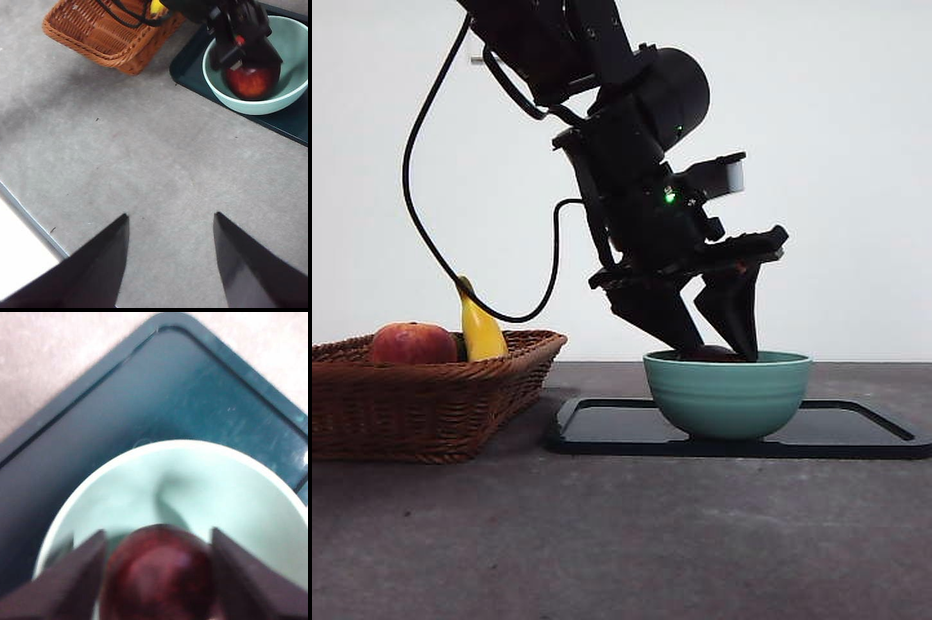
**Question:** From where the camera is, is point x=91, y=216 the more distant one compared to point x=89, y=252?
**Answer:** yes

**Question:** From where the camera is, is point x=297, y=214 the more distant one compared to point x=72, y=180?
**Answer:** no

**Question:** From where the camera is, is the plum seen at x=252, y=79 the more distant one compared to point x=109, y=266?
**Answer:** yes

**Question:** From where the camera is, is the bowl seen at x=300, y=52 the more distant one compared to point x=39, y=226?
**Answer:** no

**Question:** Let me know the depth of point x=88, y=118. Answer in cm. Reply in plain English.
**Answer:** The depth is 42.0 cm.

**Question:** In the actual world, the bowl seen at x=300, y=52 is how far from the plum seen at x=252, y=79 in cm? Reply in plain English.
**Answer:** Estimated: 7.2 cm.

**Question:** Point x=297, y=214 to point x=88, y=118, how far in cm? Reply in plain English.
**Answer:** Roughly 29.5 cm.

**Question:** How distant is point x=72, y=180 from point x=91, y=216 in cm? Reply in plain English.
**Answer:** They're about 6.1 cm apart.

